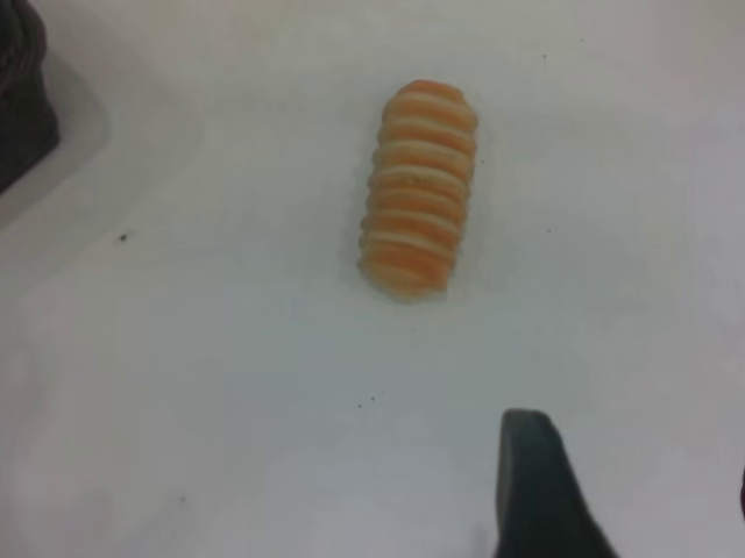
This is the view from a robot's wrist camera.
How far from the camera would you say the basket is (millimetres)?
435
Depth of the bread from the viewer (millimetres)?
422
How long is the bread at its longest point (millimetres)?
142
